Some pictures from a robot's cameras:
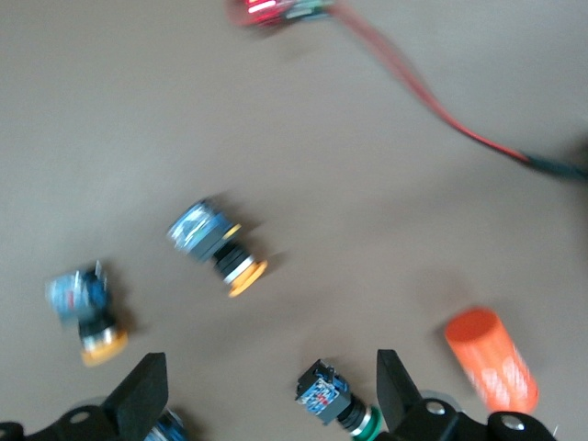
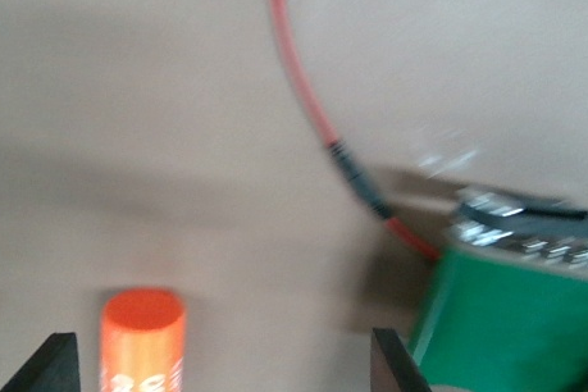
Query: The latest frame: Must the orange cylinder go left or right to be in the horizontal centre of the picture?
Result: right
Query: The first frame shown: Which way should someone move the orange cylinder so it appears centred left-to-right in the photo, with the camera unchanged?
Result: left
